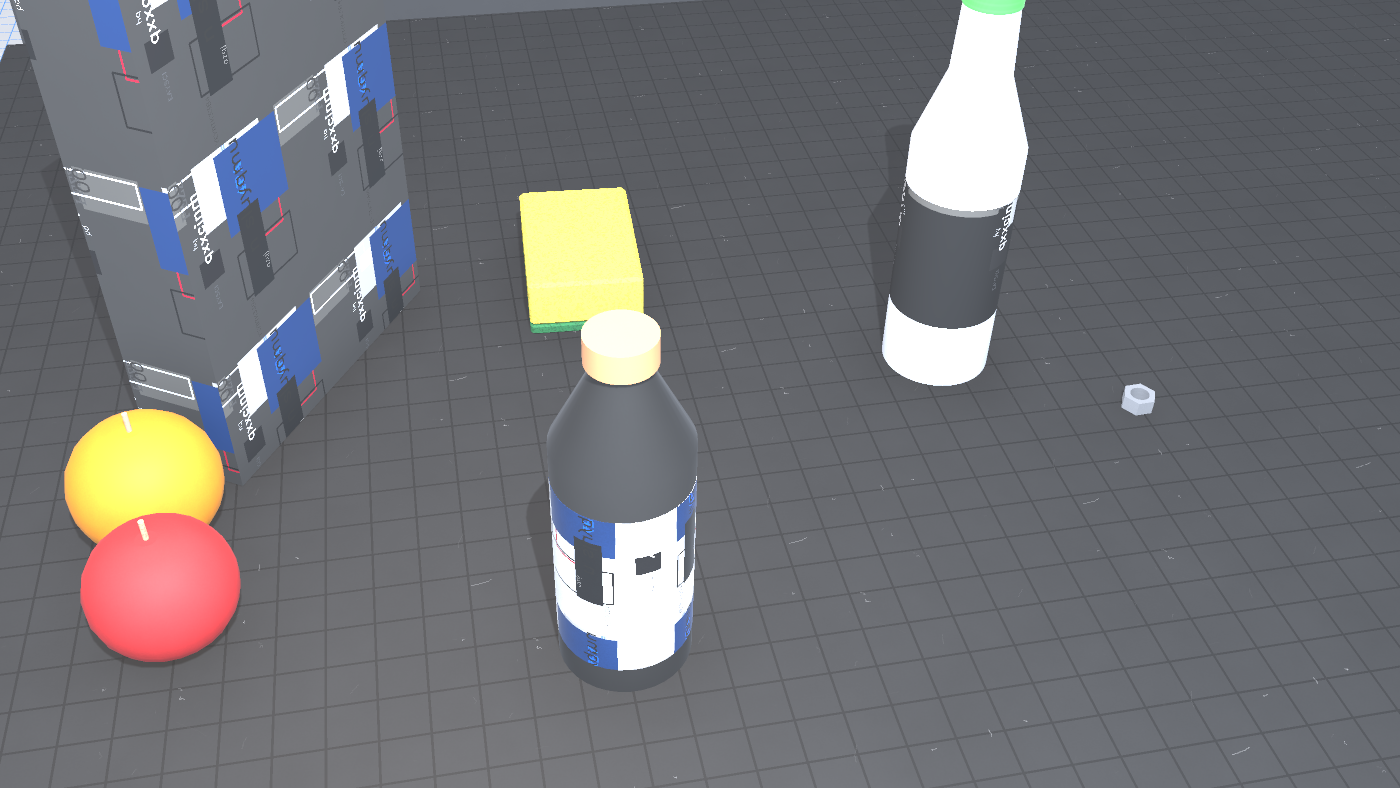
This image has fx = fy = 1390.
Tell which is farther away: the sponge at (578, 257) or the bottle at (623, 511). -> the sponge
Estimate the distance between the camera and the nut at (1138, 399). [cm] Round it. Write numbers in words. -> seventy-six centimetres
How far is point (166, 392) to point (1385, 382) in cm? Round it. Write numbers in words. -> sixty-six centimetres
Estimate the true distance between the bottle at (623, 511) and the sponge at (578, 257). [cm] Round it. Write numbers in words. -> thirty centimetres
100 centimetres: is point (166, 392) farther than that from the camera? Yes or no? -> no
